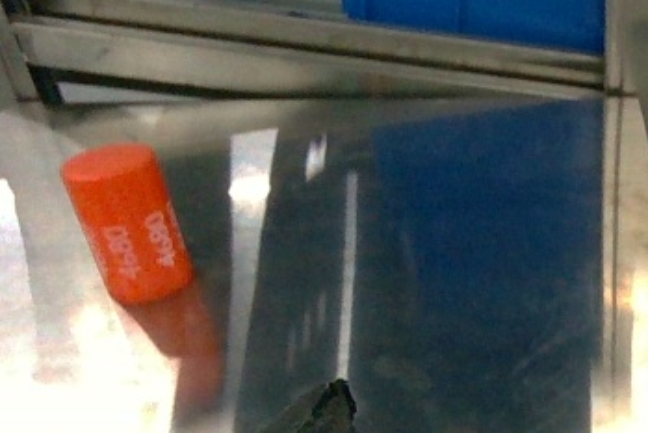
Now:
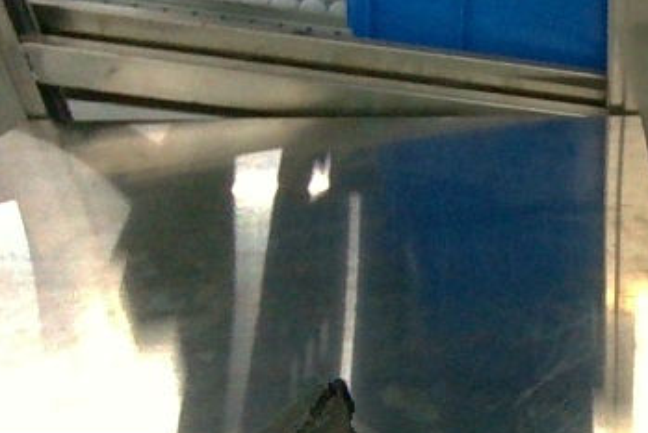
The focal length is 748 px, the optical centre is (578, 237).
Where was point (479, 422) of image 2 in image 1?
[475, 393]
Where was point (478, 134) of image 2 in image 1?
[474, 116]
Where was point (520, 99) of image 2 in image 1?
[517, 82]
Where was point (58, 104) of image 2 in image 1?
[49, 87]
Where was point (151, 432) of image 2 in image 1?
[139, 402]
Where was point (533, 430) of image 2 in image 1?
[529, 400]
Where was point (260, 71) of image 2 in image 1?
[255, 53]
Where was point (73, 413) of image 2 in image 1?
[59, 384]
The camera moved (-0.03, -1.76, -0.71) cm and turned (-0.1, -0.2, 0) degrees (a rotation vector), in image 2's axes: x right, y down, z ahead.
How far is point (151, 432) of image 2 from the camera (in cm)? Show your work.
Match in image 1: (139, 402)
Lens distortion: small
Without the rotation = (139, 402) rotated by (0.1, 0.2, 0) degrees = (143, 400)
Shift in y = 400 - 432 = -32 px
Pixels from centre = 400 - 237 = 163 px
Depth = (focal length * move down - pixels from centre * move ahead) / shift = (748 * (-1.76) - 163 * (-0.71)) / (-32) = (-1316.48 - (-115.73)) / (-32) = -1200.75 / (-32) = 37.5 cm
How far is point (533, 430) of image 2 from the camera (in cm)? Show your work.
Match in image 1: (529, 400)
Lens distortion: small
Without the rotation = (529, 400) rotated by (0.1, 0.2, 0) degrees = (532, 399)
Shift in y = 399 - 430 = -31 px
Pixels from centre = 399 - 237 = 162 px
Depth = (focal length * move down - pixels from centre * move ahead) / shift = (748 * (-1.76) - 162 * (-0.71)) / (-31) = (-1316.48 - (-115.02)) / (-31) = -1201.46 / (-31) = 38.8 cm
